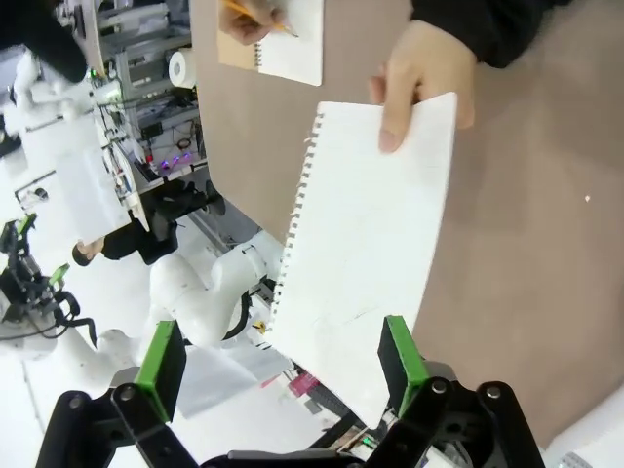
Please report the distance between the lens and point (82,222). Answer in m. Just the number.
2.055
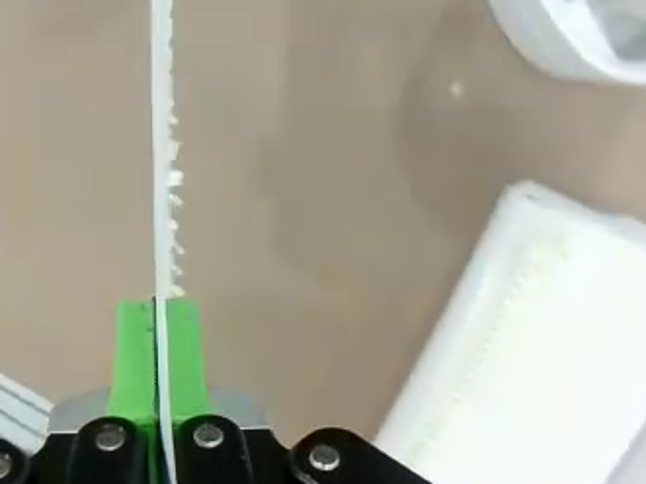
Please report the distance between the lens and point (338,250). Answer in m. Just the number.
0.489
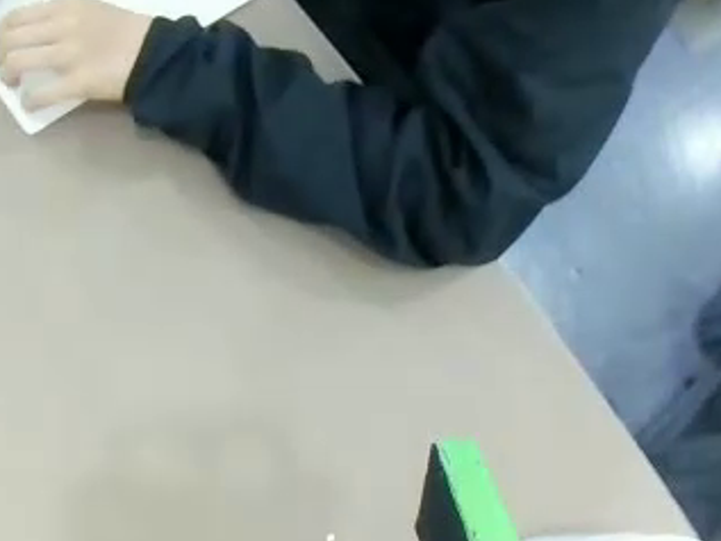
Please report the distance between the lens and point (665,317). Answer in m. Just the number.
1.644
